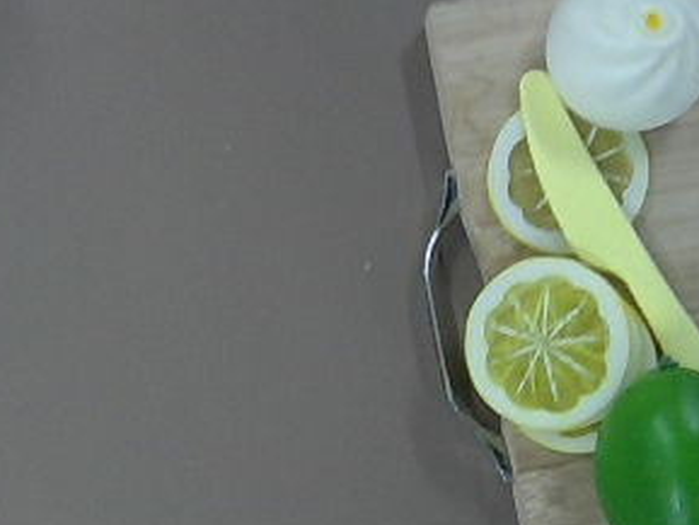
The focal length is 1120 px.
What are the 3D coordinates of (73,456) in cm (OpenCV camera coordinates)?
(-10.1, 7.1, 40.8)

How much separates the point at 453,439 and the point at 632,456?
0.257 ft

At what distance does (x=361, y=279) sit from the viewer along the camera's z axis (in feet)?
1.36

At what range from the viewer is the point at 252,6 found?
428 millimetres

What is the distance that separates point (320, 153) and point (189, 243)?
0.06 m

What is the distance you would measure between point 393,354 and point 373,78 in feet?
0.34

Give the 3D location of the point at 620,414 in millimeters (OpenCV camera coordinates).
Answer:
(85, 48, 357)

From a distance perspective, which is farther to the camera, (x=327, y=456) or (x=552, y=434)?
(x=327, y=456)

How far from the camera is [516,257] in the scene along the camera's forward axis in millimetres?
400

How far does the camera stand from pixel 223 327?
0.41 m

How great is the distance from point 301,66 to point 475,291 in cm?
10.7

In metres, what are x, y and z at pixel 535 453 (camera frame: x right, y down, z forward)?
(0.065, 0.066, 0.392)

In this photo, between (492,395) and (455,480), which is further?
(455,480)

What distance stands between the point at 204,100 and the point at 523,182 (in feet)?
0.40

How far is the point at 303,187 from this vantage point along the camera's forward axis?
16.53 inches

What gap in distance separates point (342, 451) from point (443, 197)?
0.326ft

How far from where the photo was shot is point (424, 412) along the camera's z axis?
40.9 cm

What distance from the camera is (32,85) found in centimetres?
42.5

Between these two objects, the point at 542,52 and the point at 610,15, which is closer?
the point at 610,15

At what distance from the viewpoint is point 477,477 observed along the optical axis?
1.332 ft

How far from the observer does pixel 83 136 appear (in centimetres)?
42.3
